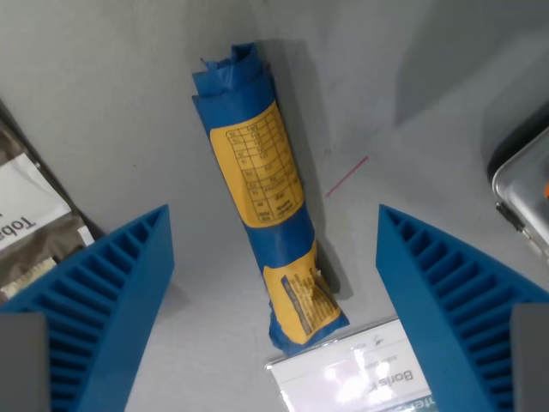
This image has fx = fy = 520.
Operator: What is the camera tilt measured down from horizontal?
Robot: Around 66 degrees.
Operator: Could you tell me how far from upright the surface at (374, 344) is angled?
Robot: Around 89 degrees.
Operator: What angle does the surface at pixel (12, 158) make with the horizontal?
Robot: Around 5 degrees.
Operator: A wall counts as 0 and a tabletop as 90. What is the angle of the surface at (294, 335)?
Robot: Around 74 degrees.
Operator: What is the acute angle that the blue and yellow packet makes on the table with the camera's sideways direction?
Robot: Around 72 degrees.
